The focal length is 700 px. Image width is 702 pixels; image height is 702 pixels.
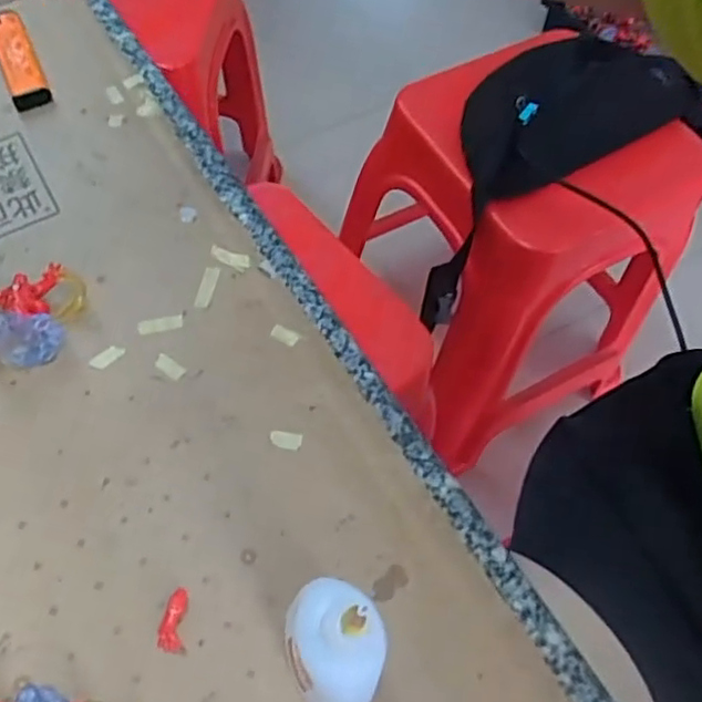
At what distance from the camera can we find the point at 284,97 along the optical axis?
1.304 meters

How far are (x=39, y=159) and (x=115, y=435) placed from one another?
0.603ft

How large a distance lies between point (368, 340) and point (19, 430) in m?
0.433

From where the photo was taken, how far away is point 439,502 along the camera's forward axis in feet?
1.074

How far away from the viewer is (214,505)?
305mm

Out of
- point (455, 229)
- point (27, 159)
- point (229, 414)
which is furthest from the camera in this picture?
point (455, 229)

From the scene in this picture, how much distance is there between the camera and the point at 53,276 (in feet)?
1.118

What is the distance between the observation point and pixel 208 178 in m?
0.410

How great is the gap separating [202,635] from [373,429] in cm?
11.9

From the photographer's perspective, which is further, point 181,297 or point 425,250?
point 425,250

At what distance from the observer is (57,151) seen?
1.305ft

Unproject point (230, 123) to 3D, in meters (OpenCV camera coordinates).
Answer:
(-0.237, -0.445, 1.349)

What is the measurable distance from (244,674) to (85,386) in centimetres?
14.8

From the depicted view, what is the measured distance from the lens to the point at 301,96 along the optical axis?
130.0 cm

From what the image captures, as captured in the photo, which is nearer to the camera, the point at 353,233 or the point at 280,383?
the point at 280,383

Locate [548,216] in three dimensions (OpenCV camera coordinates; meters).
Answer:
(0.205, -0.142, 0.758)

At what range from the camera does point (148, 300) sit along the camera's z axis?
354 millimetres

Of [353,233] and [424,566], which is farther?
[353,233]

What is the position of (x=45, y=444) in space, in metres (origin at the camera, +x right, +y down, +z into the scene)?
(-0.142, 0.043, 0.315)

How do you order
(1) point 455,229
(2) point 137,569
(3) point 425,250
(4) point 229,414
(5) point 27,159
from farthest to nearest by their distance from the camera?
(3) point 425,250 > (1) point 455,229 > (5) point 27,159 > (4) point 229,414 > (2) point 137,569

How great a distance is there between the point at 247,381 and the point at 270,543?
77mm

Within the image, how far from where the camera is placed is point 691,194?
861mm

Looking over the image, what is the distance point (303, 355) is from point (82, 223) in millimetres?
147
